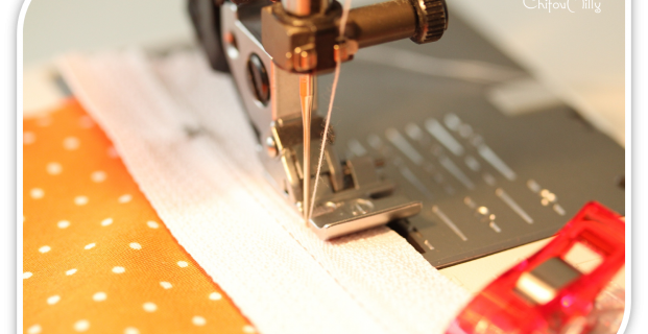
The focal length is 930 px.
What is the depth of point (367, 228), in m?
0.172
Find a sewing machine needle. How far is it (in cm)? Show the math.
Position in the image: (307, 138)
Edges: (306, 74), (307, 224)
Span in the image = √((307 - 306)² + (224 - 74)²) = 150 px
Physical span ≈ 2.6 cm
Distance = focal length × physical span / span in the image = 930 × 2.6 / 150 = 16.1 cm
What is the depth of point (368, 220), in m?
0.170
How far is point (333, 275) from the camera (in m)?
0.163
